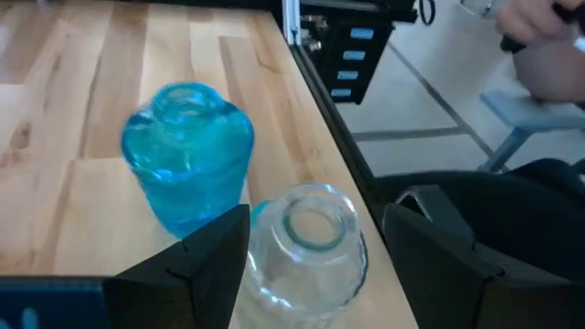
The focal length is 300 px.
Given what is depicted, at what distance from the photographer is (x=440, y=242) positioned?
74 mm

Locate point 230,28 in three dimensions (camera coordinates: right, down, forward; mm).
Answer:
(-90, -196, 417)

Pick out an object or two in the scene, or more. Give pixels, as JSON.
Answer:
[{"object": "clear vase", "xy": [306, 247]}]

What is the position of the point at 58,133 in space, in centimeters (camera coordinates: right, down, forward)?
(-19.5, -2.8, 24.3)

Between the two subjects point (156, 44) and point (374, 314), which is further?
point (156, 44)

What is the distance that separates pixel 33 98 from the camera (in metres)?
0.264

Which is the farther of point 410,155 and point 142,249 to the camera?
point 410,155

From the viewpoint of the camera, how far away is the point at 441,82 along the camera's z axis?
209.8 centimetres

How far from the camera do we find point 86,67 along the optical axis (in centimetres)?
30.6

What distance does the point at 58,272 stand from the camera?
17.5 cm

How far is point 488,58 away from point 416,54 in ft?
2.506

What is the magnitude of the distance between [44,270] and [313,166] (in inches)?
7.89

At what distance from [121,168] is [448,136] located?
5.851 feet

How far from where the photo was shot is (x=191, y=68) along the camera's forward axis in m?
0.337

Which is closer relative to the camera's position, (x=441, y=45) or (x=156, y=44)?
(x=156, y=44)

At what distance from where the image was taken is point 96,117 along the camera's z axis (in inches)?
10.33

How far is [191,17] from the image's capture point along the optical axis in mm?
419

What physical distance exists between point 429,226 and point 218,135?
0.110 meters
